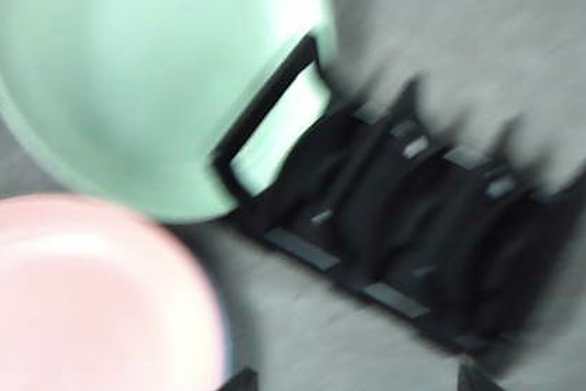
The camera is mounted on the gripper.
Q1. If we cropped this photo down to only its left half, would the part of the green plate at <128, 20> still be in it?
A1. yes

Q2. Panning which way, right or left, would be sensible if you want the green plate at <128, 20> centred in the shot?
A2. left

